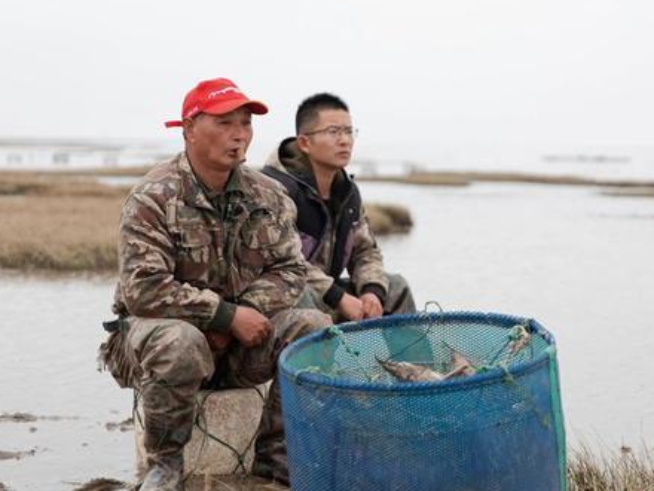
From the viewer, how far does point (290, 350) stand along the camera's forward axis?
3778 mm

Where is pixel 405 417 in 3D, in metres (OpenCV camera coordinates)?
(0.22, 0.48, 3.21)

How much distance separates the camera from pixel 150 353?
469cm

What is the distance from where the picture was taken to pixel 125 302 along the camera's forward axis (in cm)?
485

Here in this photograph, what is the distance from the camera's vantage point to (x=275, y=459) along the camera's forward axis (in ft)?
17.0

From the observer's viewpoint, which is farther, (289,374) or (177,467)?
(177,467)

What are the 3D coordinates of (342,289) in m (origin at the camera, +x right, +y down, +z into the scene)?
(0.08, 0.23, 5.98)

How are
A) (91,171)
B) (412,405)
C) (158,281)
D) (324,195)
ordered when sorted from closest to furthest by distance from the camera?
(412,405)
(158,281)
(324,195)
(91,171)

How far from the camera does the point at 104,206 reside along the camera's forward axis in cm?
2380

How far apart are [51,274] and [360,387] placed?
12.0 m

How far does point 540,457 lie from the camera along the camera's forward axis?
133 inches

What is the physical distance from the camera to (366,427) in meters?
3.26

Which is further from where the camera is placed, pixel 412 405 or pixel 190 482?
pixel 190 482

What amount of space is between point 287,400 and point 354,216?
2.72m

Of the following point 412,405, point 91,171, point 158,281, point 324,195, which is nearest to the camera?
point 412,405

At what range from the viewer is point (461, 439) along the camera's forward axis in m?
3.21

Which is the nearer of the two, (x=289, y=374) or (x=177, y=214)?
(x=289, y=374)

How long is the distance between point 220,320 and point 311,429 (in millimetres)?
1419

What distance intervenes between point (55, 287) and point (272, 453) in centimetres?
880

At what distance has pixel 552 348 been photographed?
3.50 metres

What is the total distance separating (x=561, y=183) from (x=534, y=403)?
53433mm

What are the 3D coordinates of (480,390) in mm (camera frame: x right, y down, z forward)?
(433, 408, 3209)

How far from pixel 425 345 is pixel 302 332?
2.76 ft
